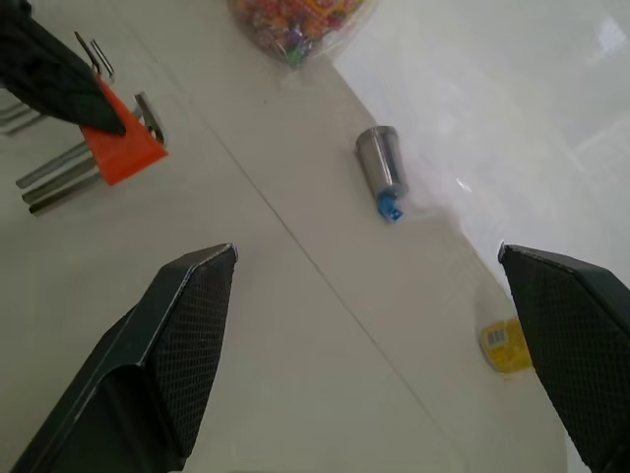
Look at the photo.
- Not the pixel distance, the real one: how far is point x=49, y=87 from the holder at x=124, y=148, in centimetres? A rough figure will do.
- 4 cm
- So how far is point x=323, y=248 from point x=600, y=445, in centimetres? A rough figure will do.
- 35 cm
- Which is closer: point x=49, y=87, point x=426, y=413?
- Point x=49, y=87
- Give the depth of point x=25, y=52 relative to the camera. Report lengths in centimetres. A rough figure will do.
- 16 cm
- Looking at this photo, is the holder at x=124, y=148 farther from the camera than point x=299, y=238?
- No
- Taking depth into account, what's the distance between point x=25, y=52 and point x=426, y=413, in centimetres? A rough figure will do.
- 41 cm
